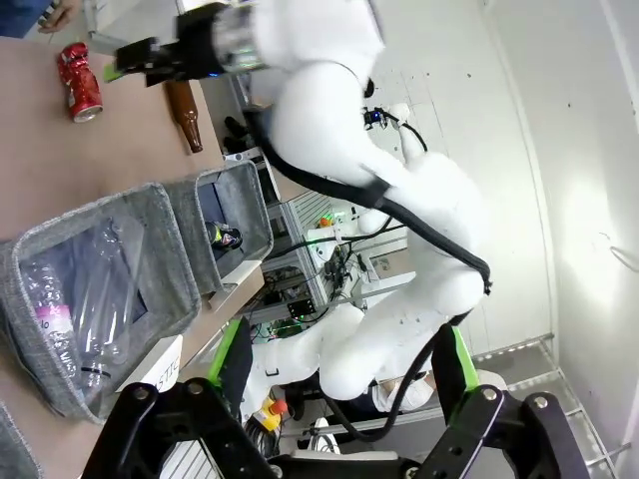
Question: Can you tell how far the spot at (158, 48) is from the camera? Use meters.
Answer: Estimated at 0.361 m.

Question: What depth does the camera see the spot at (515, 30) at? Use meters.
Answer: That's 2.216 m.

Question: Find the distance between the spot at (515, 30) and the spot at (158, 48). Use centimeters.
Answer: It comes to 294.4 cm.

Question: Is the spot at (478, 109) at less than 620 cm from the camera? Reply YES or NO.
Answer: YES

